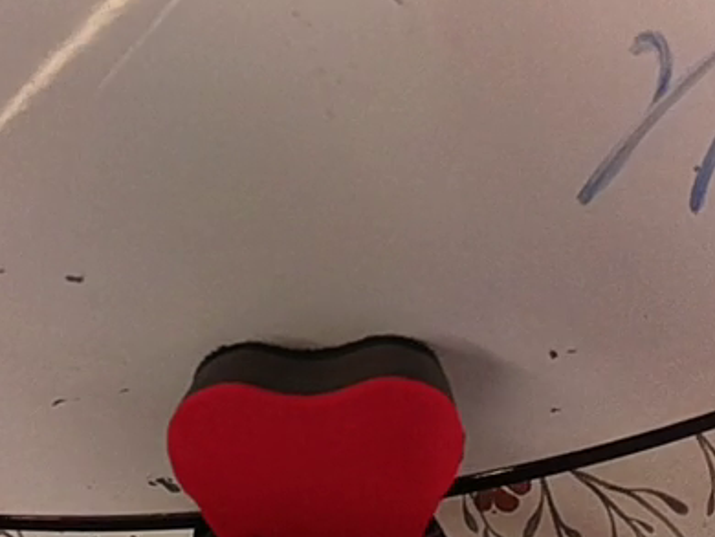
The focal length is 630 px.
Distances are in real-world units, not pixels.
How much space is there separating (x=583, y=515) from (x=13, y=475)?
0.424 feet

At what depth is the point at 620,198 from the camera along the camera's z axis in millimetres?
85

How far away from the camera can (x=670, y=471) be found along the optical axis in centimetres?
14.1

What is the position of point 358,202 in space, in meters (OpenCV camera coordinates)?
(0.000, -0.009, 0.081)

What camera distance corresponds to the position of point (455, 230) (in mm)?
85

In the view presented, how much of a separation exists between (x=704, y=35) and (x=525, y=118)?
28 mm

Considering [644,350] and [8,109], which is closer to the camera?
[8,109]

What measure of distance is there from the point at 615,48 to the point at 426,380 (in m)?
0.049

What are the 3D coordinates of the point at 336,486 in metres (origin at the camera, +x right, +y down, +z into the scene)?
(-0.003, 0.029, 0.080)

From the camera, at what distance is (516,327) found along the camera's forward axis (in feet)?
0.314

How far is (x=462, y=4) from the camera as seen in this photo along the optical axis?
68 millimetres

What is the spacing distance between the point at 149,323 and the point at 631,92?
0.245 ft

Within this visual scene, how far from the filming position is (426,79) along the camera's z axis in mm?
73

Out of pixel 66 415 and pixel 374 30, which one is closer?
pixel 374 30

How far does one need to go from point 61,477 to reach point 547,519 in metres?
0.110

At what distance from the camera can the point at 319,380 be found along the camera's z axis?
8.1 cm

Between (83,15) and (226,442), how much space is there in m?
0.055

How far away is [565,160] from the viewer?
0.081 meters

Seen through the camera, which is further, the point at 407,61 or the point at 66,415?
the point at 66,415

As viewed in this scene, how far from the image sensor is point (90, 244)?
3.07 inches

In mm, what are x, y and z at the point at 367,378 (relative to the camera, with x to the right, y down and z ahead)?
(1, 14, 78)
